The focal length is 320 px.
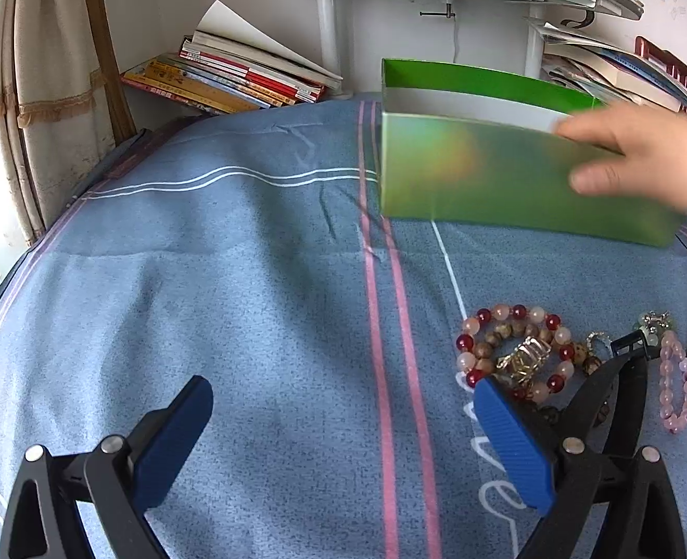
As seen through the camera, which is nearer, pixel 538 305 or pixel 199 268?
pixel 538 305

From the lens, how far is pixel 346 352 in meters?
0.137

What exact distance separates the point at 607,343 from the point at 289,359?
167mm

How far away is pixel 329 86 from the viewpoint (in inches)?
15.43

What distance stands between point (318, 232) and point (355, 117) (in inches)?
8.57

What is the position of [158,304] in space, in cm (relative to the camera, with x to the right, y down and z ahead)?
(-10.7, 1.4, 16.3)

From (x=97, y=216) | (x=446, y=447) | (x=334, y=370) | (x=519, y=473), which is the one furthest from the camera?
(x=97, y=216)

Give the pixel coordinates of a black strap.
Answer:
(623, 373)

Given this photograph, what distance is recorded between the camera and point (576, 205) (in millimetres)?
172

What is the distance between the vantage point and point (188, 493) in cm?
9.3

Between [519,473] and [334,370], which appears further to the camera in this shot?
[334,370]

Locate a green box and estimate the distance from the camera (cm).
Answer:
(498, 175), 17.1 cm

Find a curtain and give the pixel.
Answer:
(45, 86)

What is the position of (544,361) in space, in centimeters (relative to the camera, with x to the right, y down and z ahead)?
(9.3, 3.7, 12.3)

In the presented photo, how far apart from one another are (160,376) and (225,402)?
0.129 feet

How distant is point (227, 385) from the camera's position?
129 millimetres

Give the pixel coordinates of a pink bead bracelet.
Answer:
[675, 383]

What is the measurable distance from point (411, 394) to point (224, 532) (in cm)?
9.3

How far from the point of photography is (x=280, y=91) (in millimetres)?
379

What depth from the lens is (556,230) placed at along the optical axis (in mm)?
189

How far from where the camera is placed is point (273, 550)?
3.10 inches
